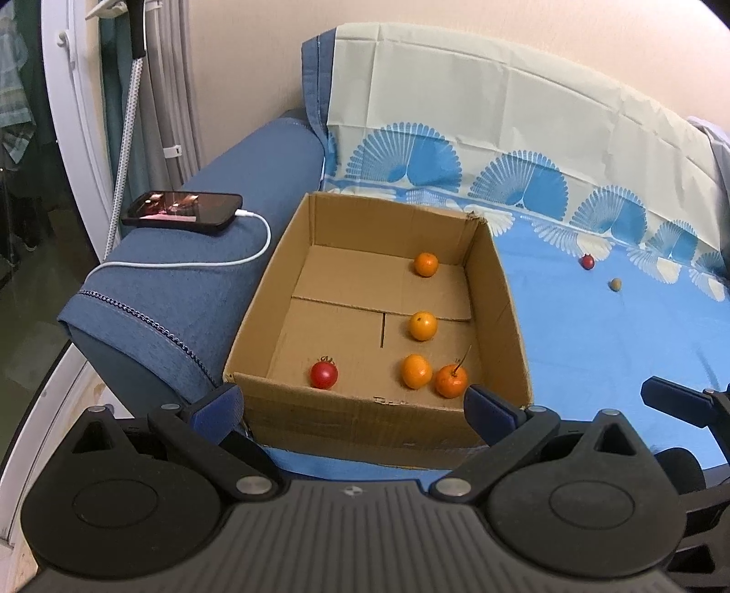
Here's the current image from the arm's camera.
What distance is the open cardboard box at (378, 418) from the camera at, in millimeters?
279
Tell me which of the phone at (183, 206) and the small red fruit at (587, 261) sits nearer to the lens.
phone
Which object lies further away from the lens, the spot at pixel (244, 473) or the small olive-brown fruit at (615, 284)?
small olive-brown fruit at (615, 284)
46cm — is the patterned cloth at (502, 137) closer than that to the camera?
no
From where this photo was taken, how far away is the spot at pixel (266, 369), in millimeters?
382
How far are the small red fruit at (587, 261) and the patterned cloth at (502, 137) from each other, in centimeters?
33.8
